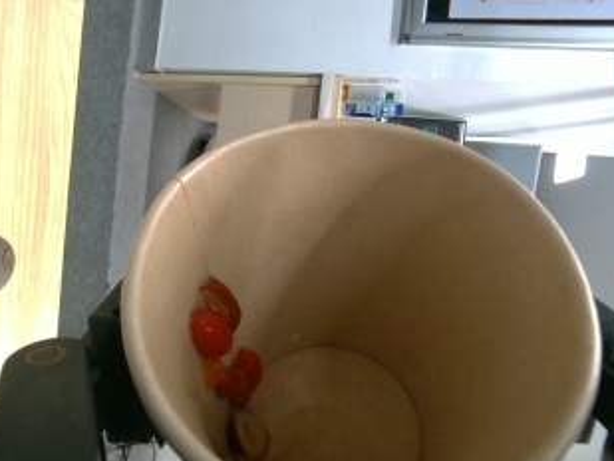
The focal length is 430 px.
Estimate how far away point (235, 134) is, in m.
1.511
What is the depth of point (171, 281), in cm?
8.4
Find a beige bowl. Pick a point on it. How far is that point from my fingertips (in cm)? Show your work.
Where the fingertips would meet: at (328, 271), depth ≈ 11.2 cm
Beige bowl: at (396, 263), depth ≈ 12.2 cm
Ahead = object depth - fingertip depth = 12.2 - 11.2 = 1.0 cm
Right of the fingertips ≈ 2.0 cm
Down from the fingertips ≈ -0.2 cm
Distance = √(ahead² + right² + down²) = √(1.0² + 2.0² + (-0.2)²) = 2.2 cm
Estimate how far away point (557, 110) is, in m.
1.492
